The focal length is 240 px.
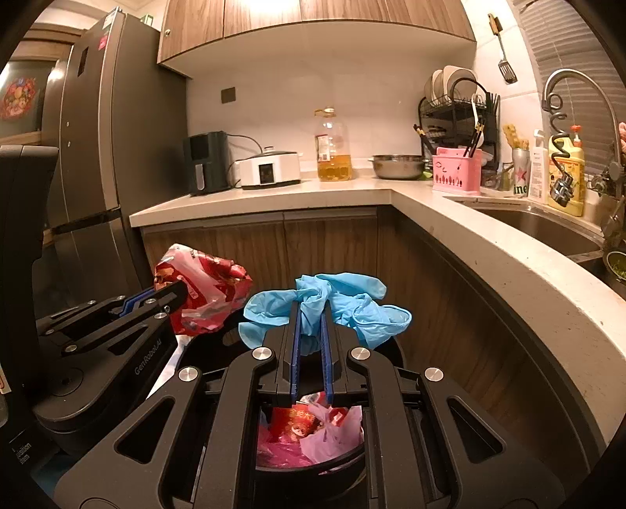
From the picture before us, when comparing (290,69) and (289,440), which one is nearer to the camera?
(289,440)

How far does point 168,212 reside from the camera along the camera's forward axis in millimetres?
737

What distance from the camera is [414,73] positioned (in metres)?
0.952

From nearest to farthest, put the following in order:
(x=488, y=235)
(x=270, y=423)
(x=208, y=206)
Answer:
(x=488, y=235), (x=270, y=423), (x=208, y=206)

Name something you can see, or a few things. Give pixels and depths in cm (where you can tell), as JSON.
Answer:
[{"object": "red wrapper", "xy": [204, 292], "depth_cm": 17.3}, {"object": "blue gloves", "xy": [333, 305]}, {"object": "rubbish", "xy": [309, 431]}, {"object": "sink", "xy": [548, 231]}, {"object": "bin", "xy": [391, 349], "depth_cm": 21.6}]

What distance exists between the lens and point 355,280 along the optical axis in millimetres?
145

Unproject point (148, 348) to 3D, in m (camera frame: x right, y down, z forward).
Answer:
(-0.067, 0.041, 0.076)

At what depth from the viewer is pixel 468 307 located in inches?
11.80

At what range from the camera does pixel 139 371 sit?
6.4cm

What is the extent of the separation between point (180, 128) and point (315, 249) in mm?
1032

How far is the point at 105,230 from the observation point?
65.2cm

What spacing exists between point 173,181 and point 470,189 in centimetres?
126.8

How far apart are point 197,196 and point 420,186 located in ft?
3.020

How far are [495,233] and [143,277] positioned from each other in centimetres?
110.8

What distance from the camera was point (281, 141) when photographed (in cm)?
114.5

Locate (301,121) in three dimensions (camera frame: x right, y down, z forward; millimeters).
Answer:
(-42, -662, 1107)

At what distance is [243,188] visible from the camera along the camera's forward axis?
998 millimetres

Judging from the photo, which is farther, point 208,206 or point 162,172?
point 162,172
